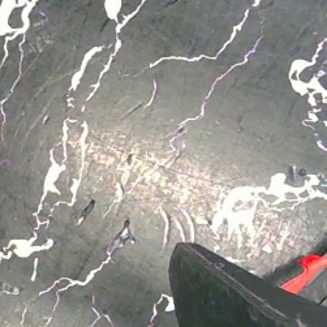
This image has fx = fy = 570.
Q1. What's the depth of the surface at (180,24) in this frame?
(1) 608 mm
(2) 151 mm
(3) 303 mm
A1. (3)

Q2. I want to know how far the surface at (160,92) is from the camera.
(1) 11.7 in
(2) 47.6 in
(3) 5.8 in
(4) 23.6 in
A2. (1)

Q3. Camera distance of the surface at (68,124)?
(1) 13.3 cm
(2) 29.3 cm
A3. (2)

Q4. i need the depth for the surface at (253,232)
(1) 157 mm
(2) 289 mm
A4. (2)

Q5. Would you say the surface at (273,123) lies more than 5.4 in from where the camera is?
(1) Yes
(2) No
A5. (1)

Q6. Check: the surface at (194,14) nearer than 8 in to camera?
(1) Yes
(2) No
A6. (2)

